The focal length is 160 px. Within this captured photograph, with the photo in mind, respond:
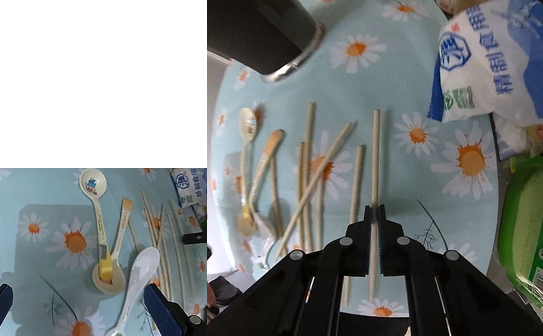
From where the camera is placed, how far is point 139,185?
0.927 feet

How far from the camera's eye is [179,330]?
7.0 cm

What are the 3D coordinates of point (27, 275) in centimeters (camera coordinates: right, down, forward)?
(-7.9, 2.6, 15.8)

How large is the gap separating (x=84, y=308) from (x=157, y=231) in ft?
0.576

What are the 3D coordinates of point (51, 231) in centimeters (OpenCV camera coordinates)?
(-6.0, -2.4, 18.3)

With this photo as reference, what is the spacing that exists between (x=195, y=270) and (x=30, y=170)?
0.345 m

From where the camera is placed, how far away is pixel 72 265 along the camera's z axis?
0.604ft

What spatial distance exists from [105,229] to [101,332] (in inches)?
5.20

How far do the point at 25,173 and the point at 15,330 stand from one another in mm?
199

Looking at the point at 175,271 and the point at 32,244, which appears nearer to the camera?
the point at 32,244

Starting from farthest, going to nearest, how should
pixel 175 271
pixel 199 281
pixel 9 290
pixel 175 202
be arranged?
pixel 175 202
pixel 199 281
pixel 175 271
pixel 9 290

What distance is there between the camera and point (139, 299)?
0.703ft

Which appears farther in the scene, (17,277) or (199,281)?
(199,281)

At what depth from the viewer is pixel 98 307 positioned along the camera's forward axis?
18.5cm

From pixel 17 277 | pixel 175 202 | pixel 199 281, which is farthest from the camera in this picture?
pixel 175 202

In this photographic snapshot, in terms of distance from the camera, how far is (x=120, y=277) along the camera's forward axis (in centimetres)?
19.9

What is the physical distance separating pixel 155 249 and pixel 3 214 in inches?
7.65

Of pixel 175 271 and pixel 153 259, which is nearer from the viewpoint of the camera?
pixel 153 259

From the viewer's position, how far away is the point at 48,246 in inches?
6.96

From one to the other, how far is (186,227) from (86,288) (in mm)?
258

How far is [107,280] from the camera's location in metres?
0.195

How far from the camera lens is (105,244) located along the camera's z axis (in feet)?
0.649

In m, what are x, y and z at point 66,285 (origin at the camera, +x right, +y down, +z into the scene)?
(-0.041, 0.037, 0.175)
